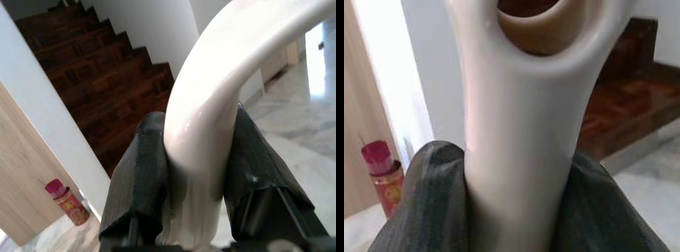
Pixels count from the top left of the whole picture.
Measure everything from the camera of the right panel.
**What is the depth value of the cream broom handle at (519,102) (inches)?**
About 2.5 in

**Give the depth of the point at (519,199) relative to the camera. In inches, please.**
About 2.9 in

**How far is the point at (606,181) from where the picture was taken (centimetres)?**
About 7.8 cm

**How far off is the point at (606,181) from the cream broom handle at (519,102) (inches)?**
About 1.1 in

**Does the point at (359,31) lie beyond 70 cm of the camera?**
Yes

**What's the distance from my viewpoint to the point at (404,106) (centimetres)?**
About 101.1 cm

